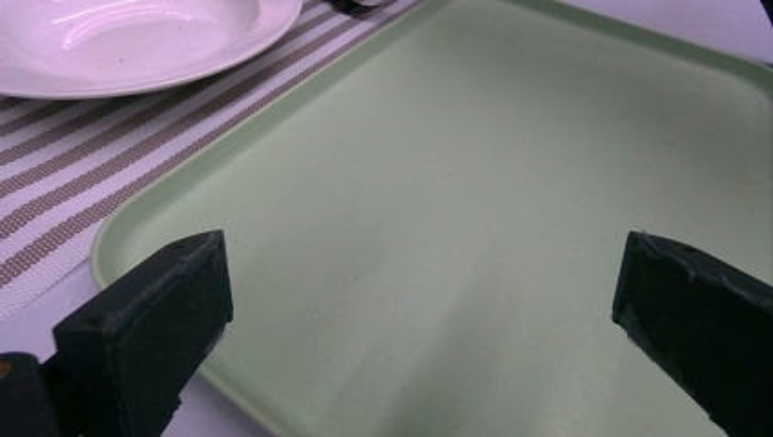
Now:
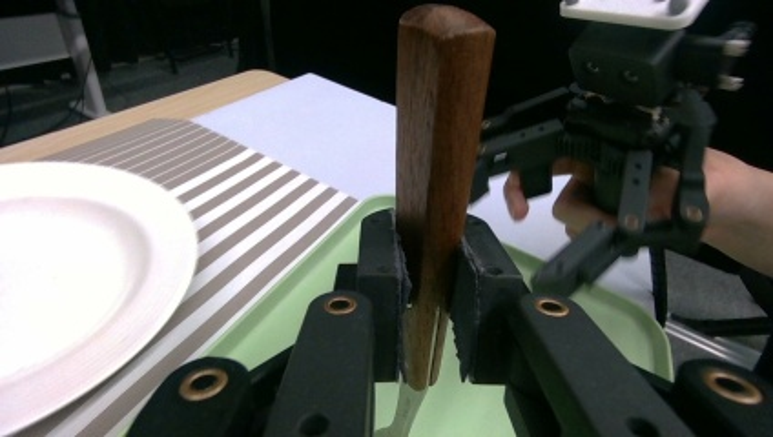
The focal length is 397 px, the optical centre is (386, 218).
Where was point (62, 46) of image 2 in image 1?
out of view
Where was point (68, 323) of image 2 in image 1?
[196, 57]
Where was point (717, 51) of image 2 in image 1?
moved
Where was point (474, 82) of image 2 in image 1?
moved
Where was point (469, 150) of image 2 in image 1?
moved
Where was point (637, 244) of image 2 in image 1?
moved
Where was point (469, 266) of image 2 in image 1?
on the gripper
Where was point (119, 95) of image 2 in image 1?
out of view
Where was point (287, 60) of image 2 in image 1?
out of view
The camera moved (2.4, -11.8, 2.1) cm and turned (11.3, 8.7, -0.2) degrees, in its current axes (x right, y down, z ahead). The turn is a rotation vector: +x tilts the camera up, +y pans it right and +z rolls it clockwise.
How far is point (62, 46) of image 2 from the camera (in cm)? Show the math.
Match in image 1: out of view, so can't triangulate
Depth by eye ≈ 163.0 cm
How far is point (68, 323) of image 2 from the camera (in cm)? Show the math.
Match in image 1: (196, 57)
Lens distortion: small
Without the rotation = (196, 57) rotated by (-11.3, -8.7, 0.2) degrees = (131, 132)
Disparity in y = 132 - 323 = -191 px
Pixels from centre = 132 - 218 = -86 px
Depth = (focal length · move down - pixels from centre · move ahead) / disparity = (397 · (-11.8) - (-86) · 2.1) / (-191) = (-4684.6 - (-180.6)) / (-191) = -4504 / (-191) = 23.6 cm
